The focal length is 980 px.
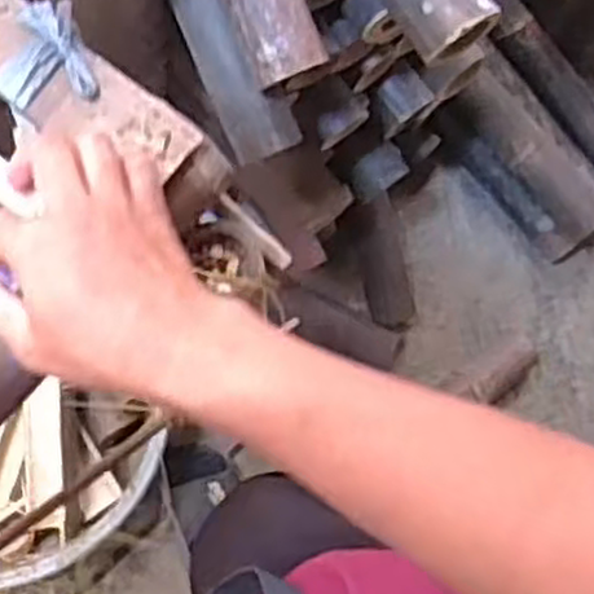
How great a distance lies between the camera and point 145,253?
451 mm

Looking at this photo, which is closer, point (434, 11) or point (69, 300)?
point (69, 300)

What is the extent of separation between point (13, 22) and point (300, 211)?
2.342 ft

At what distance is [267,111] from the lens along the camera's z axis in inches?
37.78

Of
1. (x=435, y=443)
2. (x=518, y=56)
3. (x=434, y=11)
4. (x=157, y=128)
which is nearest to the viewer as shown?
(x=435, y=443)

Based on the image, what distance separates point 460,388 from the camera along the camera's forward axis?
1.466 metres

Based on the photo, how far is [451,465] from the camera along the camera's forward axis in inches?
16.44

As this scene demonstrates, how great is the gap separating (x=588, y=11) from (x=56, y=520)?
103.3 centimetres

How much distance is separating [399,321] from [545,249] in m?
0.256

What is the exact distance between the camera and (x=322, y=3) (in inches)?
37.12

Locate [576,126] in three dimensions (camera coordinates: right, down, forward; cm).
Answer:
(43.0, -26.6, 153.9)

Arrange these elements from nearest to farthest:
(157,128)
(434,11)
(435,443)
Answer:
(435,443) < (157,128) < (434,11)

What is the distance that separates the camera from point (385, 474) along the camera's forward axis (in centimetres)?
42.1

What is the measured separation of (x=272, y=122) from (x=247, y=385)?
1.908 ft

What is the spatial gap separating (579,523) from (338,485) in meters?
0.094

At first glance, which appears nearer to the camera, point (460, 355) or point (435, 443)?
point (435, 443)

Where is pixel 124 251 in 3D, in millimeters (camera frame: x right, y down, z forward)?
(-79, -21, 445)

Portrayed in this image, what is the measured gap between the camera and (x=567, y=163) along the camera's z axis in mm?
1525

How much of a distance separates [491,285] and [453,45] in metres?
0.737

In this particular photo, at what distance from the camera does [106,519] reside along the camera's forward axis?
1.277 meters

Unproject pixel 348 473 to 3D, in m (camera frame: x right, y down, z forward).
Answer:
(0.021, 0.072, 0.424)

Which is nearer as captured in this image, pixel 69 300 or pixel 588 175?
pixel 69 300

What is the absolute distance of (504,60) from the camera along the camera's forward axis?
1.507m
